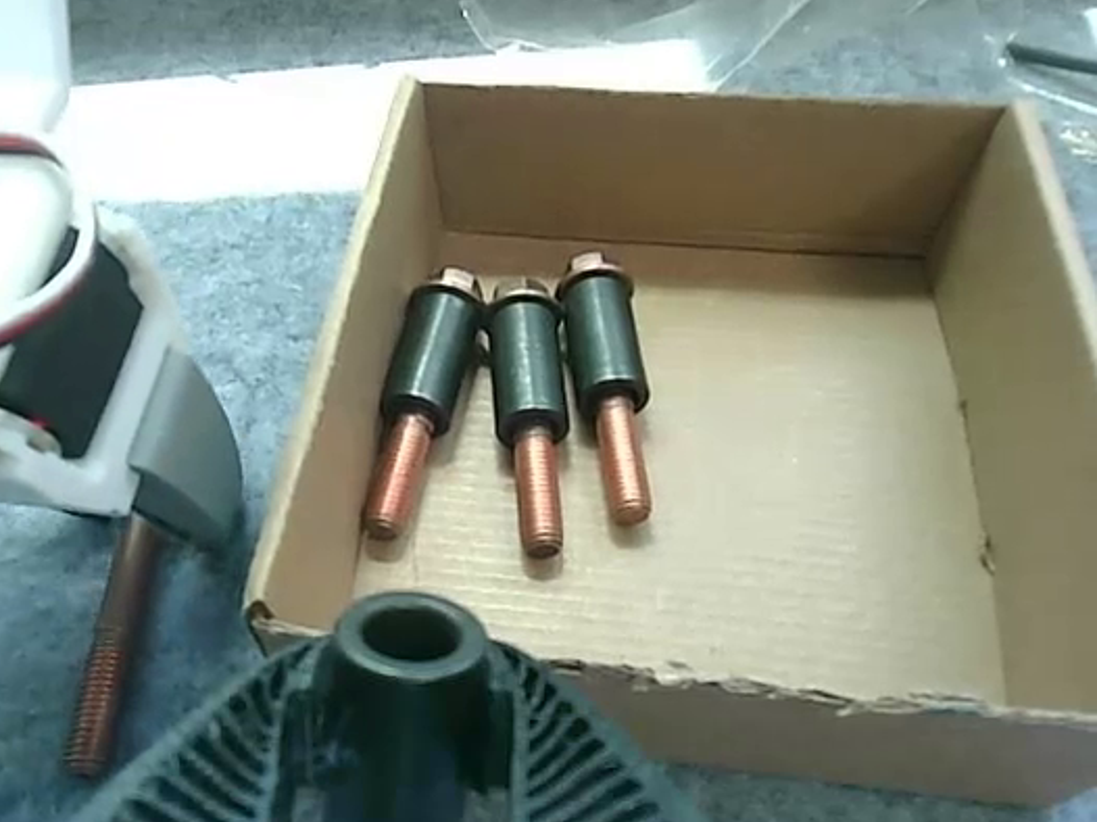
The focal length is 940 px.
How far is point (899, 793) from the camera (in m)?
0.186
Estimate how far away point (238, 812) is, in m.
0.089
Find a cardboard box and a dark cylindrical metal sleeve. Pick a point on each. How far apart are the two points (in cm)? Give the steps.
Cardboard box: at (854, 599), depth ≈ 20.9 cm
Dark cylindrical metal sleeve: at (413, 708), depth ≈ 10.9 cm
Gap in the image plane ≈ 9.3 cm
Depth gap = 20.9 - 10.9 = 10.0 cm
Straight-line distance = √(gap in the image plane² + depth gap²) = √(9.3² + 10.0²) = 13.7 cm
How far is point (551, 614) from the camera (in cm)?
21.0
